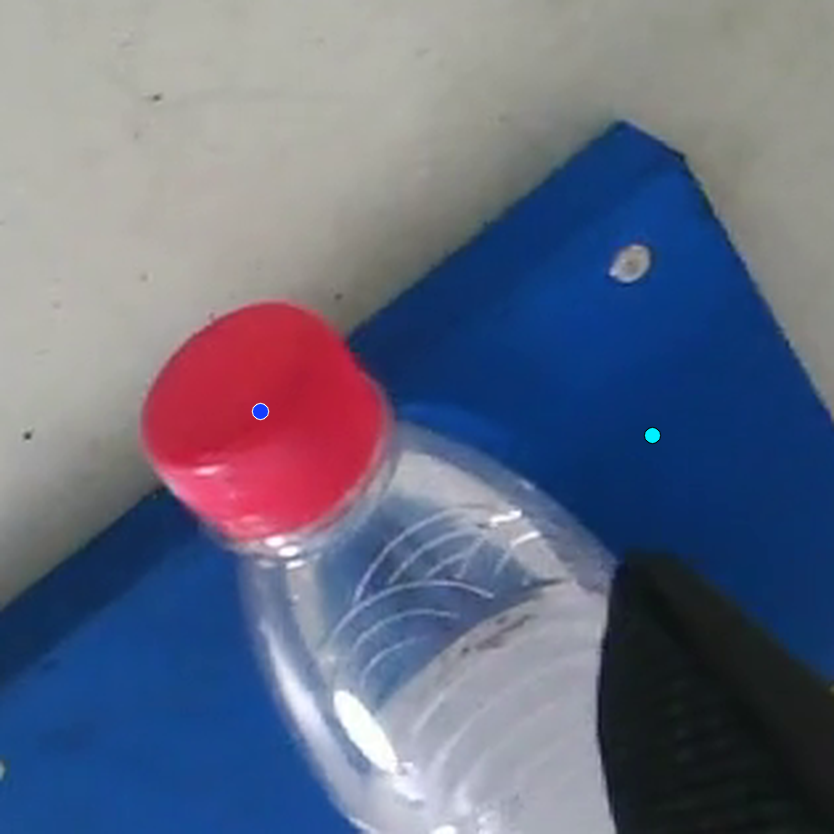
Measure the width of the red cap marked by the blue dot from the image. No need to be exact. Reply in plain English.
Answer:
About 0.03 m, judging by the image.
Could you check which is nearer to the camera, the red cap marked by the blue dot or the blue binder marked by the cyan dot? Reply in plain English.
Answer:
It looks like the red cap is nearer.
